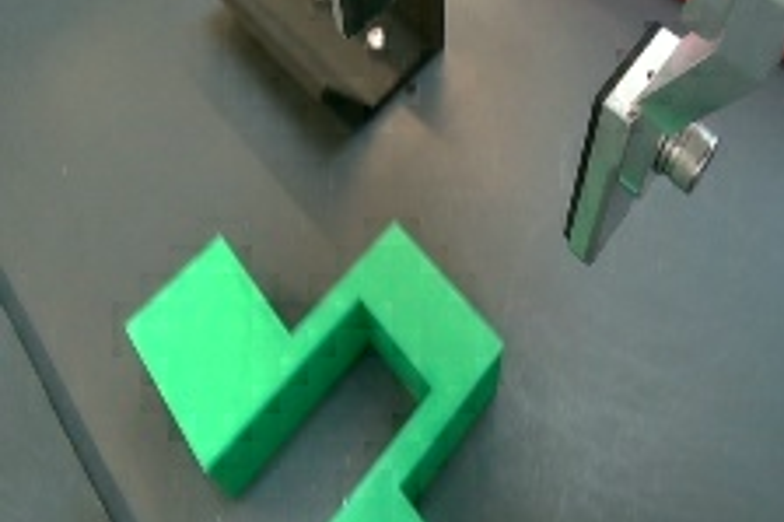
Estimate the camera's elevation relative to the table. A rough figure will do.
~22 cm
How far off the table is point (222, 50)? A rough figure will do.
~0 cm
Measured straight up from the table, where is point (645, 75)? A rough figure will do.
~14 cm
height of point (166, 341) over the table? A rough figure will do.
~3 cm
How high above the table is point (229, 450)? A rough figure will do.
~3 cm
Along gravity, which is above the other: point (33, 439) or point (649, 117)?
Point (649, 117)
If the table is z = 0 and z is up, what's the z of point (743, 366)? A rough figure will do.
~0 cm
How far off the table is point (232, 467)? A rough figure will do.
~2 cm
